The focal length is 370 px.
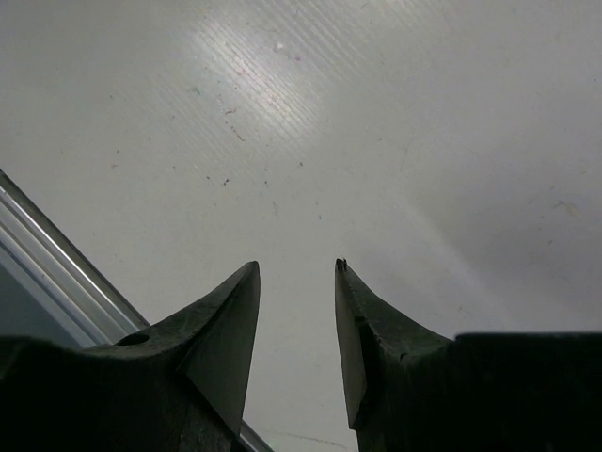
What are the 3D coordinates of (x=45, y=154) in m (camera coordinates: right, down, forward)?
(-0.241, -0.063, 0.335)

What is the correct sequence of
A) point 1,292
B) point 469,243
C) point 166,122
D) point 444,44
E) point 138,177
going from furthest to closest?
1. point 1,292
2. point 138,177
3. point 166,122
4. point 469,243
5. point 444,44

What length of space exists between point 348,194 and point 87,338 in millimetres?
336

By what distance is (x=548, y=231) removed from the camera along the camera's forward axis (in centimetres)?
22.0

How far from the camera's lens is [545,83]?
19.6 centimetres

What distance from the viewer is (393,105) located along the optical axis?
225 millimetres

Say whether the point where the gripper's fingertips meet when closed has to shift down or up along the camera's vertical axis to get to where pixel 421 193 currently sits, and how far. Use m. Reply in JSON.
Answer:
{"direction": "up", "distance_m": 0.038}

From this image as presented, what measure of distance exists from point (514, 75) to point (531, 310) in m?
0.15

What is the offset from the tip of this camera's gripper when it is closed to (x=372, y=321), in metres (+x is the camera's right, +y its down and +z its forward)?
(0.020, 0.004, -0.063)

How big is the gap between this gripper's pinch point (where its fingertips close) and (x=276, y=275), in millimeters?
151

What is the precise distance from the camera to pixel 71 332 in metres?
0.41

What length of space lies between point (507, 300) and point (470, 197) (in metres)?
0.07

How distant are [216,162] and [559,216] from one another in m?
0.23

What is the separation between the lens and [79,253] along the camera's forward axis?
36.5 cm

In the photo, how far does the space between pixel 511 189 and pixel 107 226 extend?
0.33 metres

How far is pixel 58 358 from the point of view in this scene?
38 mm

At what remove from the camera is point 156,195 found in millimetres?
308

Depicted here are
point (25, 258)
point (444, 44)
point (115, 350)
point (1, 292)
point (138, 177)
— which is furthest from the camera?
point (1, 292)

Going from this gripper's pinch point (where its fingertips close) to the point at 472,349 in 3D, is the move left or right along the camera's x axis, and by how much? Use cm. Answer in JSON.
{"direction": "right", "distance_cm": 2.0}

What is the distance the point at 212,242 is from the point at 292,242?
72 millimetres

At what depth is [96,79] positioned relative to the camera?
28.9 centimetres

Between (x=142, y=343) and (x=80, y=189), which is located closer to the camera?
(x=142, y=343)

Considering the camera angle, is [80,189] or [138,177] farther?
[80,189]

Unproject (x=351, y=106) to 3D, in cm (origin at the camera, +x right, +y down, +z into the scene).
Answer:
(2.7, -7.4, 23.4)

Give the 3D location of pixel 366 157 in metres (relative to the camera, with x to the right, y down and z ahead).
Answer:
(0.038, -0.043, 0.242)

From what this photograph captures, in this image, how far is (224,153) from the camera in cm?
27.4
